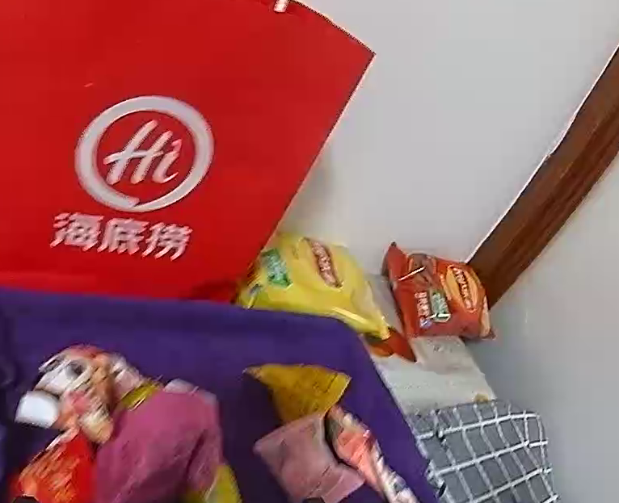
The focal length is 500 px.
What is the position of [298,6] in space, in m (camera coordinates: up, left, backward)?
(0.194, -0.004, -0.359)

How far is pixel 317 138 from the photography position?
33.5 centimetres

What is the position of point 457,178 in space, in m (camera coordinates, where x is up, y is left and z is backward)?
(0.100, -0.193, -0.620)

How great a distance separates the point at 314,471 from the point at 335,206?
1.044 feet

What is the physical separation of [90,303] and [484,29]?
1.546 ft

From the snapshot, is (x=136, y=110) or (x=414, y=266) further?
(x=414, y=266)

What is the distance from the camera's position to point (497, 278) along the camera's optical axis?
0.74 metres

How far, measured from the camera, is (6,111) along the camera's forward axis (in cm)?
23.4

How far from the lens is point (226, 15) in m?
0.26

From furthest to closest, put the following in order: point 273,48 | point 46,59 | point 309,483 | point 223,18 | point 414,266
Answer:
point 414,266 > point 309,483 > point 273,48 > point 223,18 > point 46,59

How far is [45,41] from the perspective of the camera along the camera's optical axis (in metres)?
0.22

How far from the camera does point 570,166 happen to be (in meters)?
0.64

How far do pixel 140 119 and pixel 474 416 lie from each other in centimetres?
45.2

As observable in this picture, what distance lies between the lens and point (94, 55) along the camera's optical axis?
240mm

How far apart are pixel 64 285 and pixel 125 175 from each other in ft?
0.33

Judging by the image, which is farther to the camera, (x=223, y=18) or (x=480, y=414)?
(x=480, y=414)

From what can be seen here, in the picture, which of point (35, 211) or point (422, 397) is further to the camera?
point (422, 397)

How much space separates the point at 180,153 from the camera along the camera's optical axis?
30.6 centimetres

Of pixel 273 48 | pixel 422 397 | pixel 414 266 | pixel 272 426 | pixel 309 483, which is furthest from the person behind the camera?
pixel 414 266

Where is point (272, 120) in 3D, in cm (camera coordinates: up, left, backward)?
(8.5, 2.0, -31.4)

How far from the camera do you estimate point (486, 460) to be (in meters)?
0.48

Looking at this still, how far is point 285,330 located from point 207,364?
0.274ft

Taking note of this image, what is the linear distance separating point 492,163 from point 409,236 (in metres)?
0.16
